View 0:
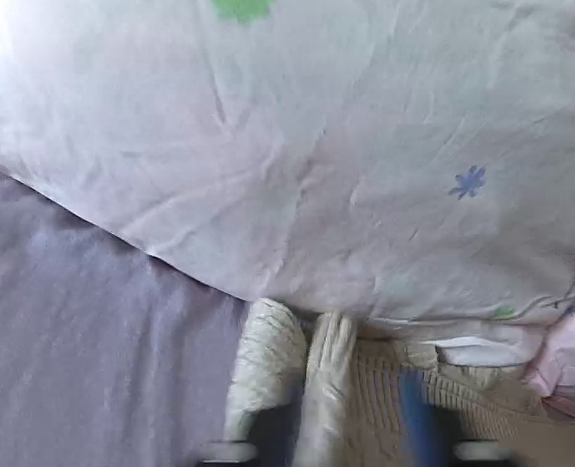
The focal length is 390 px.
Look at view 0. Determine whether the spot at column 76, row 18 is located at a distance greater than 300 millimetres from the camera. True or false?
false

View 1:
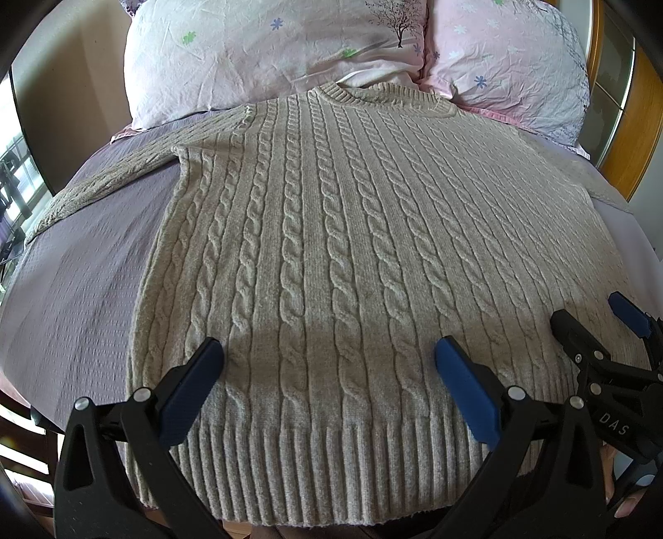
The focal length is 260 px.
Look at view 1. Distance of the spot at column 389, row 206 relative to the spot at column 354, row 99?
approx. 248 millimetres

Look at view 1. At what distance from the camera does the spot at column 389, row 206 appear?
approx. 169 millimetres

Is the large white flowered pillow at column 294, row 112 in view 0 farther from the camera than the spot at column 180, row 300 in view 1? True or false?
true

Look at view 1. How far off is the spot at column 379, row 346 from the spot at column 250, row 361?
approx. 60 millimetres

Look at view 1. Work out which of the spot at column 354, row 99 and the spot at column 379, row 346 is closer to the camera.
the spot at column 379, row 346

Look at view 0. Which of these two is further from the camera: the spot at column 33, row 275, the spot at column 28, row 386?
the spot at column 33, row 275

